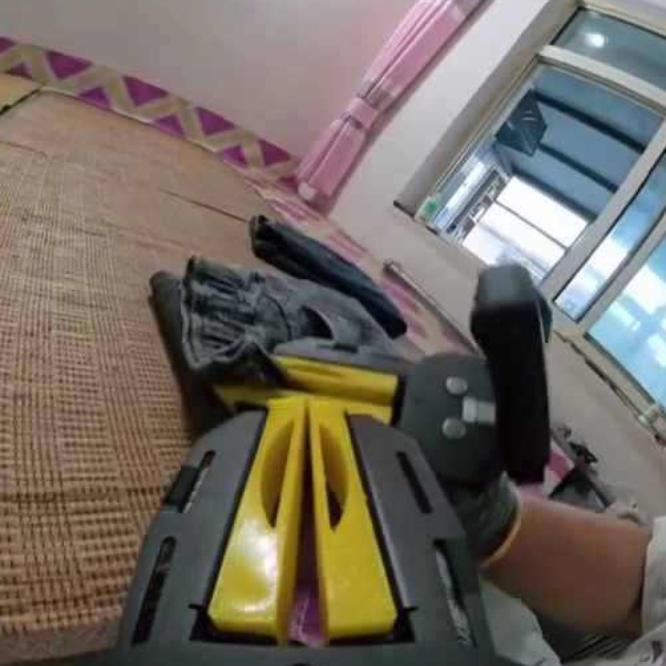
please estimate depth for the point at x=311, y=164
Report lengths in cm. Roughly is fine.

235 cm.

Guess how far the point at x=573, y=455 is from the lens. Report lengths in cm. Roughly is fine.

115 cm.

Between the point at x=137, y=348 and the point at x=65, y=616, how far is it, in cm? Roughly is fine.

29 cm.

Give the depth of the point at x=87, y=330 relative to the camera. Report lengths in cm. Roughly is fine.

35 cm.

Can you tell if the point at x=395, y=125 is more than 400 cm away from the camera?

No.

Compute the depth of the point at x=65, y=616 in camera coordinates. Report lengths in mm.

141 mm.

